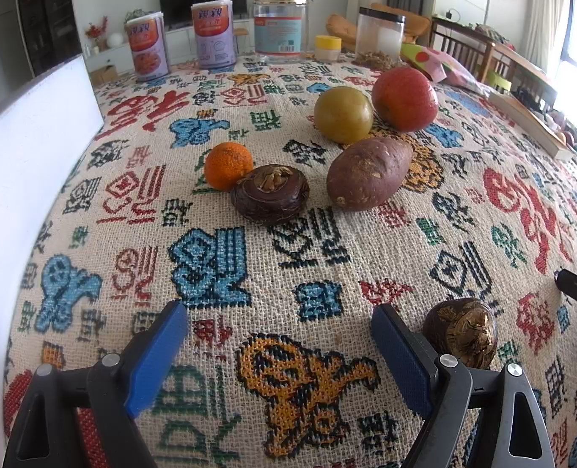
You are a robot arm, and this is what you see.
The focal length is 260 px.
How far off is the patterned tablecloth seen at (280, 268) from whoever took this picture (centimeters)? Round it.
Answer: 13cm.
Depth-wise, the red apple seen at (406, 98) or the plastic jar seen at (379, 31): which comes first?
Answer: The red apple.
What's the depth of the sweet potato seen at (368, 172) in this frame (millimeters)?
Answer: 133mm.
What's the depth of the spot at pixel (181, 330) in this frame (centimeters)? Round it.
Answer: 10cm.
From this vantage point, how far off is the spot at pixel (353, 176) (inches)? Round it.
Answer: 5in.
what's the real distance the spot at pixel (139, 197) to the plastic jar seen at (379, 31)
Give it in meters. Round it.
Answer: 0.45m.
